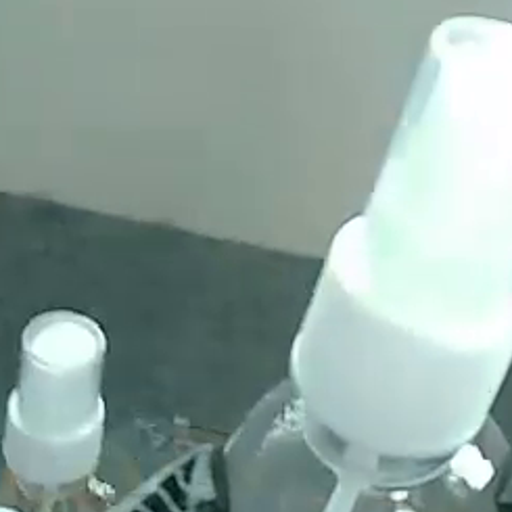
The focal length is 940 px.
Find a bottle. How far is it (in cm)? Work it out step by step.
Position in the image: (70, 479)
Endpoints: (3, 448), (103, 422)
Size in the image = √((103 - 3)² + (448 - 422)²) = 103 px
Actual size ≈ 2.5 cm
Depth = focal length · actual size / size in the image = 940 · 2.5 / 103 = 22.8 cm
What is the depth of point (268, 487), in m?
0.118
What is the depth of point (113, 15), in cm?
37.5
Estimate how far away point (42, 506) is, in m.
0.244
